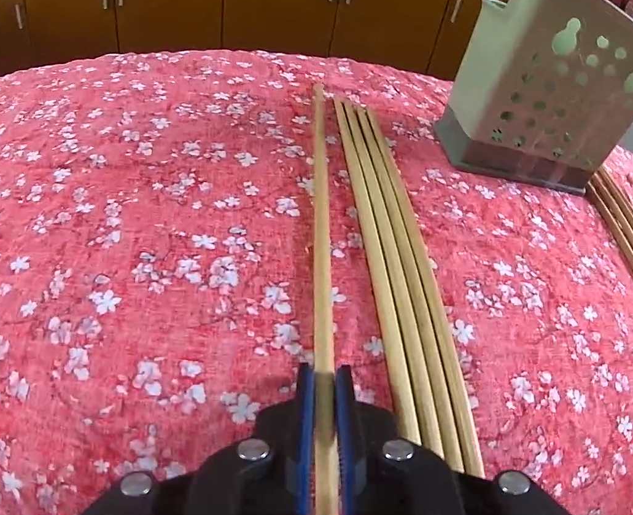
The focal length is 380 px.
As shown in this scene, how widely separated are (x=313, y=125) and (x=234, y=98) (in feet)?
0.20

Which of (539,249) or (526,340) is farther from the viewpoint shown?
(539,249)

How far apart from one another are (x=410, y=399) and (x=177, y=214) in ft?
0.42

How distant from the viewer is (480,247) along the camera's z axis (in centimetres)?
18.2

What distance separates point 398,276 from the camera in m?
0.16

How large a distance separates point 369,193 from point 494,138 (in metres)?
0.10

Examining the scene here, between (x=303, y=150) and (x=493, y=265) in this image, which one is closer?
(x=493, y=265)

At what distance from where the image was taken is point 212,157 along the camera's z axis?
0.648 ft

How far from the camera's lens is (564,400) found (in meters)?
0.13

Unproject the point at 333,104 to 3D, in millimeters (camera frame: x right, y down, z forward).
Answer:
(12, -108, 251)

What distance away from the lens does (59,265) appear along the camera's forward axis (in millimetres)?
140

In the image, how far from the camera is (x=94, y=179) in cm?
17.8

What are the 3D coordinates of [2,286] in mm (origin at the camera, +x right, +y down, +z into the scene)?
(-144, 10, 128)

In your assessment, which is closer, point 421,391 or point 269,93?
point 421,391

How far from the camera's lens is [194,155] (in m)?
0.20

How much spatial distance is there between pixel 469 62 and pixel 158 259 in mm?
211

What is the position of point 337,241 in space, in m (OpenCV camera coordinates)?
(0.010, -0.007, 0.171)

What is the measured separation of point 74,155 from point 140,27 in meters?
1.22

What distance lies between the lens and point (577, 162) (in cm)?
22.0

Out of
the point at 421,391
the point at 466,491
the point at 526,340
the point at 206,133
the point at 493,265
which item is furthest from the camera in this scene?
the point at 206,133

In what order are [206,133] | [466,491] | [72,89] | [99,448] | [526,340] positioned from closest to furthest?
[466,491]
[99,448]
[526,340]
[206,133]
[72,89]

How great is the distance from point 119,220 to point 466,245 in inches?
6.71

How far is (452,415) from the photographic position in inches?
4.74
